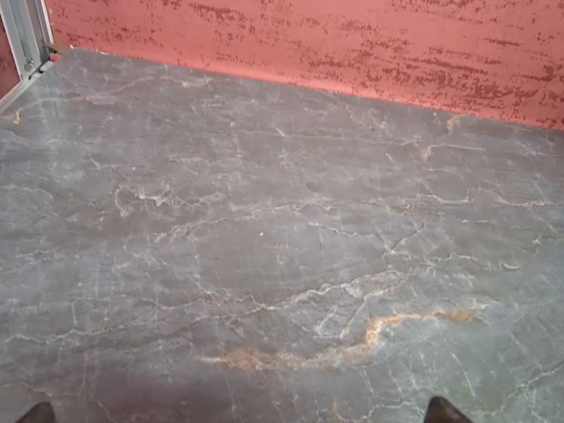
Q1. Which is the far one, the spot at (226, 271) or the spot at (298, 93)?
A1. The spot at (298, 93)

Q2. What's the z-distance of the spot at (254, 68) from the camera?
A2. About 43.6 cm

Q3. What's the camera depth reading for the spot at (295, 15)?
A3. About 39.6 cm

